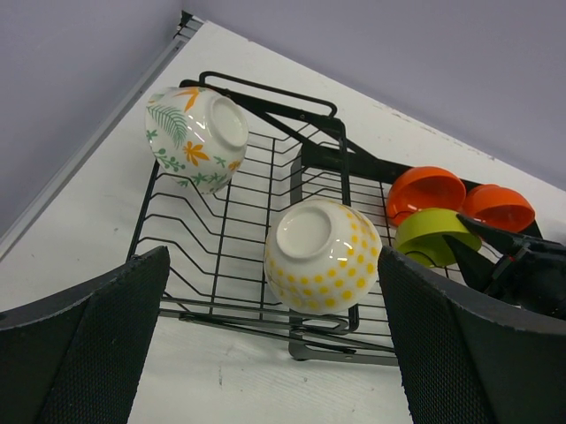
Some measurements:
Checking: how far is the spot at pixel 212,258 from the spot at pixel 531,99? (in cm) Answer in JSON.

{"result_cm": 63.4}

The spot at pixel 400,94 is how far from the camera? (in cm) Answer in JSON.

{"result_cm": 69.5}

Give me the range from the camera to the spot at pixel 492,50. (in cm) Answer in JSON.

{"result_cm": 58.1}

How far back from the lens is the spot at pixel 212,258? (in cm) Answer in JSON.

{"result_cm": 43.3}

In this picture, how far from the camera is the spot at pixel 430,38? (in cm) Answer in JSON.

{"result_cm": 59.3}

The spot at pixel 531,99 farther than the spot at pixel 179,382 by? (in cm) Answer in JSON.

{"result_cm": 27.2}

